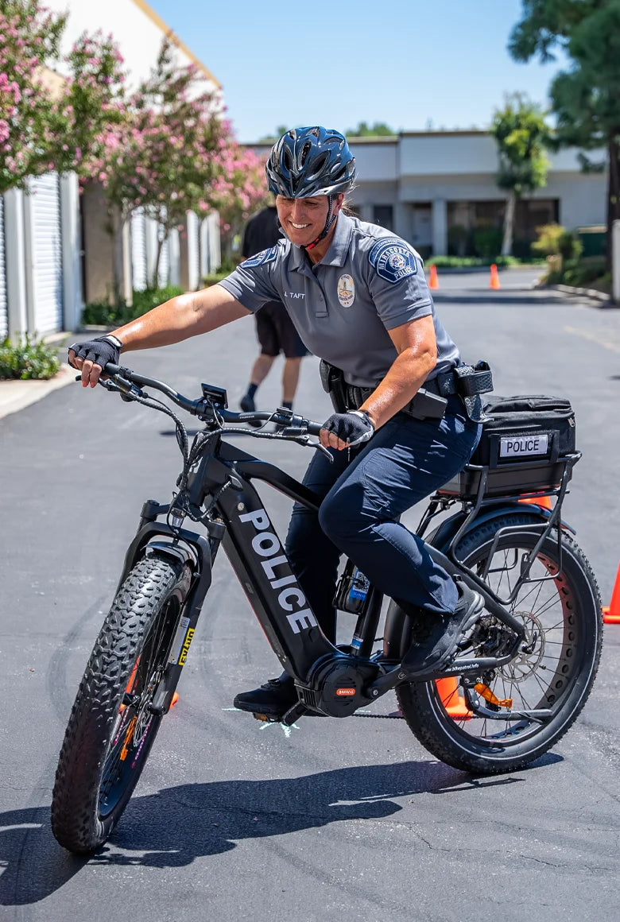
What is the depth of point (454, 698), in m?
4.293
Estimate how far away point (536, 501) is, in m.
5.418
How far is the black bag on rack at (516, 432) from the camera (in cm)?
403.5
